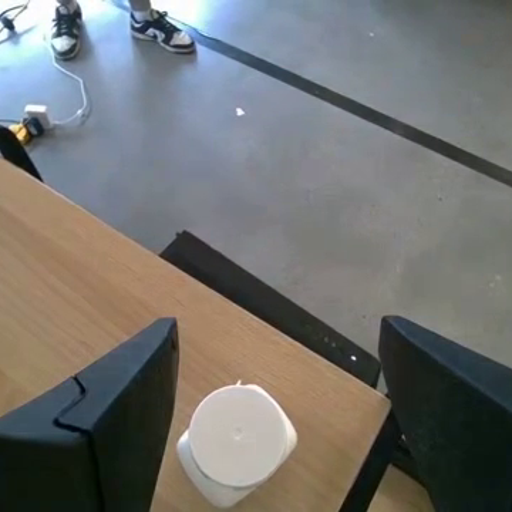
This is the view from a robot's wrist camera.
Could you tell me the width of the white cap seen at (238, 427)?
roughly 3.8cm

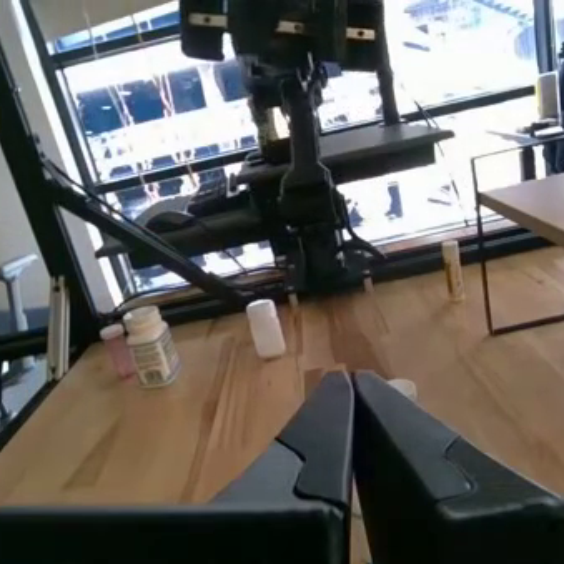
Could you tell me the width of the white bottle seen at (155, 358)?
roughly 4.4cm

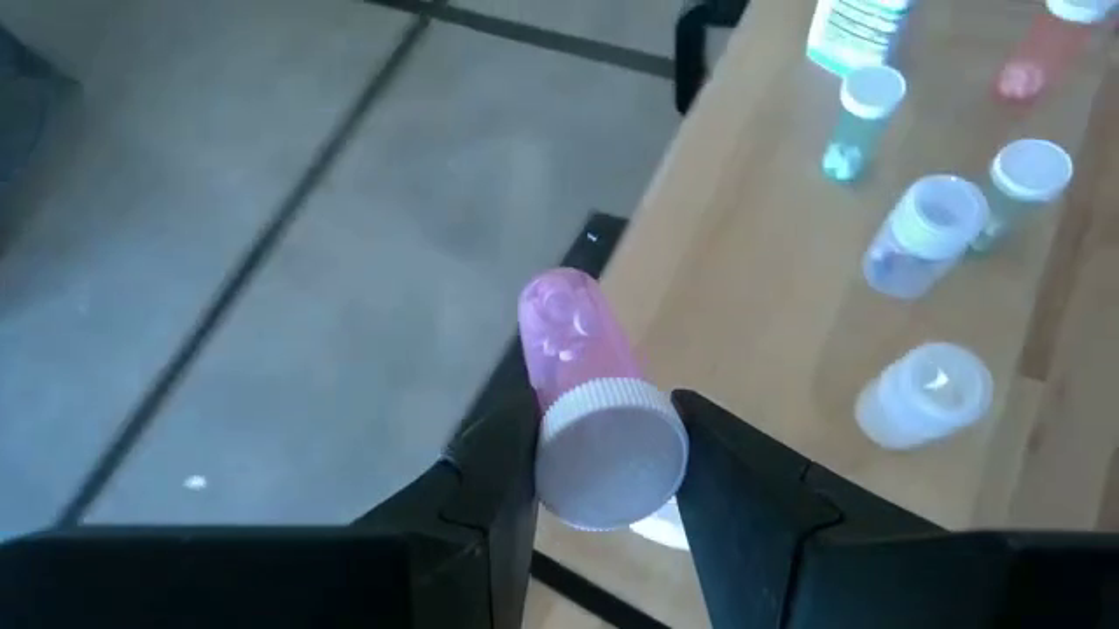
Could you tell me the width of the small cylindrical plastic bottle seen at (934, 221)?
roughly 3.2cm

